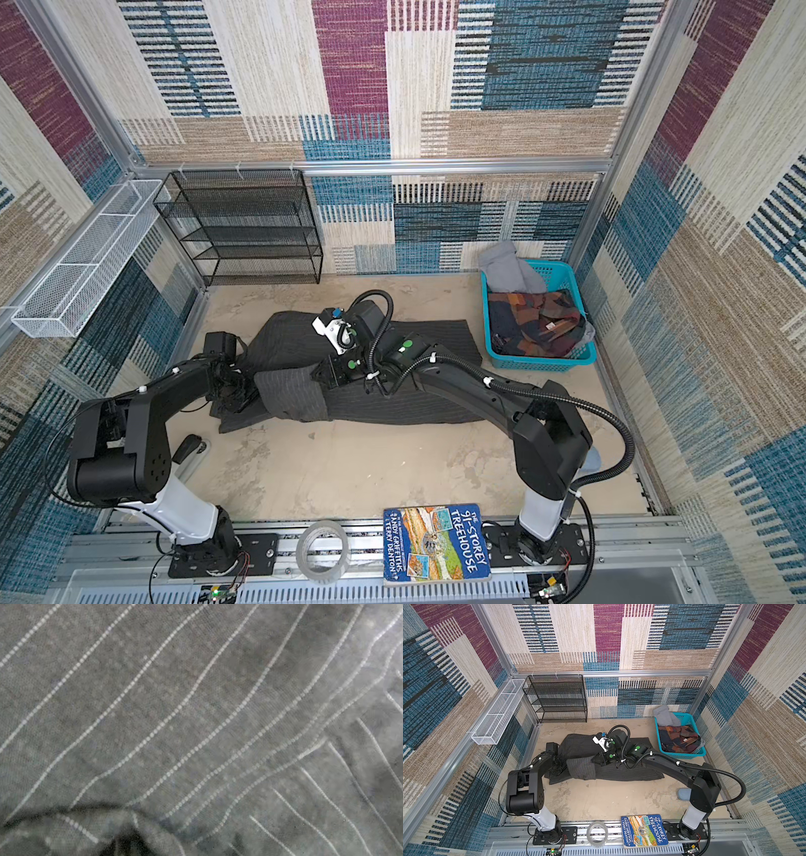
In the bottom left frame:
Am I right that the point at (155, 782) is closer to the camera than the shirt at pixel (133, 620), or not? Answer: No
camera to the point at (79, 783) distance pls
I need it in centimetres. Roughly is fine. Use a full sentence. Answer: The camera sees the point at (79, 783) at a depth of 9cm.
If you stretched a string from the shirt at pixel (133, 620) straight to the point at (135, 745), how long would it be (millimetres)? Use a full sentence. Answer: As the crow flies, the shirt at pixel (133, 620) to the point at (135, 745) is 35mm.
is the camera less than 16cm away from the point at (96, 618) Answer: Yes
